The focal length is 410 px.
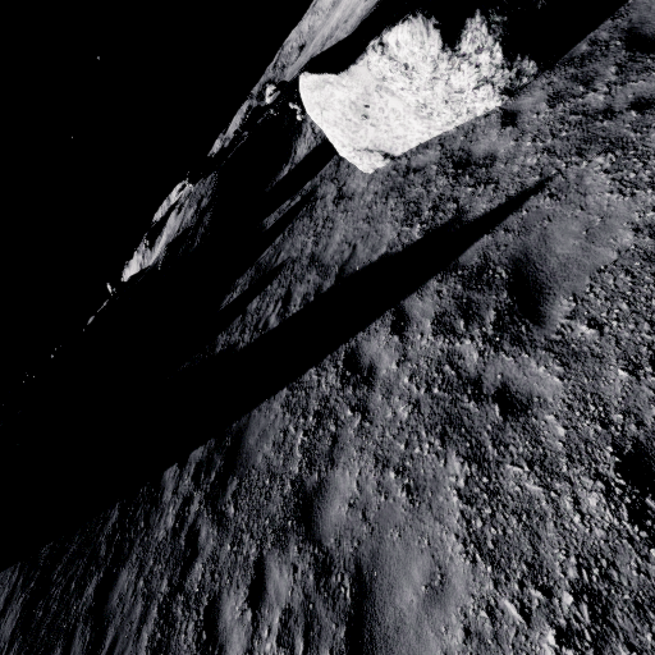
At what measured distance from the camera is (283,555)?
5576 millimetres

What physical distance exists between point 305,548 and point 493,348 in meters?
3.43

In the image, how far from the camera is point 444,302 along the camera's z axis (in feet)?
18.7

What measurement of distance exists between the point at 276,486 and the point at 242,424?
2024 mm

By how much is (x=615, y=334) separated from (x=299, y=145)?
16.3 meters

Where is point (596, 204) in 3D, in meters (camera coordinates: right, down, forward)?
(3.14, -1.44, 4.63)

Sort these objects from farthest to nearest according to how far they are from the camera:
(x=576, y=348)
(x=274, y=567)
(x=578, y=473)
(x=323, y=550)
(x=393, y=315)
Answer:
(x=393, y=315) > (x=274, y=567) > (x=323, y=550) > (x=576, y=348) > (x=578, y=473)

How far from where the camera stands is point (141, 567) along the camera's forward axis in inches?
319

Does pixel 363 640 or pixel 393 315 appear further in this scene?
pixel 393 315

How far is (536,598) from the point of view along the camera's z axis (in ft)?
10.7

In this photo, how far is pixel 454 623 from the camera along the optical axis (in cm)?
362

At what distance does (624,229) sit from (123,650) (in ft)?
31.5

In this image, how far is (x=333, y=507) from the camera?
5344 millimetres

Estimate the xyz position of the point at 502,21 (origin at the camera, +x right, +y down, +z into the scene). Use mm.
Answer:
(2786, -4890, 6227)

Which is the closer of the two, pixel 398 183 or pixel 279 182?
pixel 398 183

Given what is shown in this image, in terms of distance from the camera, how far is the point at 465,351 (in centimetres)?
499

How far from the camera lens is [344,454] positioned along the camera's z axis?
5.66m

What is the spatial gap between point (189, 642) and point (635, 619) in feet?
18.9

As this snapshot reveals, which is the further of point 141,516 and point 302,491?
point 141,516

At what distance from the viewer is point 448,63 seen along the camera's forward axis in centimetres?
684

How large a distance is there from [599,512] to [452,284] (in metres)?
3.30

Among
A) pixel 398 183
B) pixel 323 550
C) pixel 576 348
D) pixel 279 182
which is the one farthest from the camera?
pixel 279 182

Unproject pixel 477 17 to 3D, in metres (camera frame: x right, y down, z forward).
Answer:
(2.42, -4.99, 6.29)
